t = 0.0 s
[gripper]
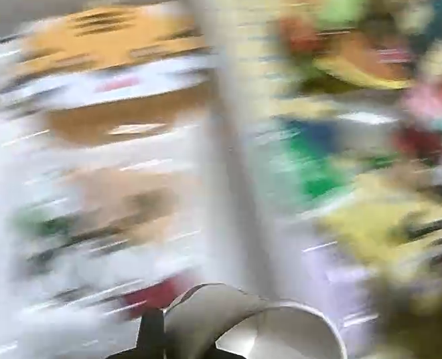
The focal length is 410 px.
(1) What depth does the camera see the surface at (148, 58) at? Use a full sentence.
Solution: The distance between the lens and the surface at (148, 58) is 0.314 m.
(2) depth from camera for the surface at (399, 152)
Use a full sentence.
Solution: From the lens, the surface at (399, 152) is about 0.389 m away.
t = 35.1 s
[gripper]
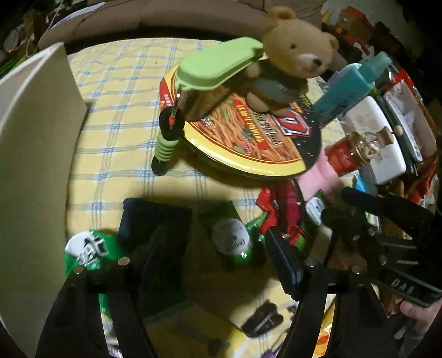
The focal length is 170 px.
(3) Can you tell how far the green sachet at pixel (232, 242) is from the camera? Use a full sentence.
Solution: The camera depth at the green sachet at pixel (232, 242) is 0.133 m.
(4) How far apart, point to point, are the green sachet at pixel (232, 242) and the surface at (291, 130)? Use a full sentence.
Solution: In the real scene, the green sachet at pixel (232, 242) and the surface at (291, 130) are separated by 0.112 m, point to point.
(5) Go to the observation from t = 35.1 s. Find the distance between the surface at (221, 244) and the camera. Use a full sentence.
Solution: The surface at (221, 244) lies at roughly 0.132 m from the camera.
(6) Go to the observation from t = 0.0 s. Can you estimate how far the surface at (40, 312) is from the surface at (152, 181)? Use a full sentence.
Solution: The distance from the surface at (152, 181) to the surface at (40, 312) is 0.129 m.
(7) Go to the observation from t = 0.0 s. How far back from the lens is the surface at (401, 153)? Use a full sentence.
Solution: The z-distance from the camera to the surface at (401, 153) is 0.388 m.
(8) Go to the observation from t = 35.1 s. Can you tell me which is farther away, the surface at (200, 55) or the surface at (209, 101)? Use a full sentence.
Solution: Between the surface at (200, 55) and the surface at (209, 101), the greater distance from the camera belongs to the surface at (209, 101).
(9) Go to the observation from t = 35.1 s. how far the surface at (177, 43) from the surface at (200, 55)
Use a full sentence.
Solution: The estimated distance from the surface at (200, 55) to the surface at (177, 43) is 0.243 m.
